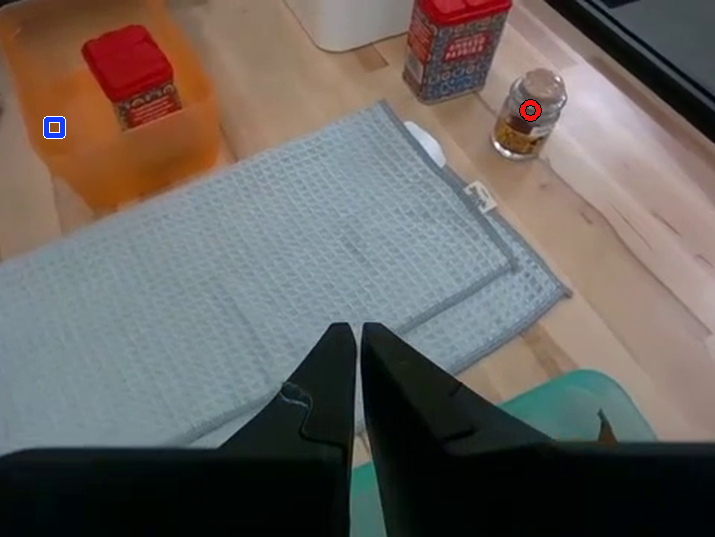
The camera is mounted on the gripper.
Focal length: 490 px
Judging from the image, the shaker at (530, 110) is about 6.6cm long.
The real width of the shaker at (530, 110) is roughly 4.1cm.
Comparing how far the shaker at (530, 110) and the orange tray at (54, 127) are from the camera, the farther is the orange tray.
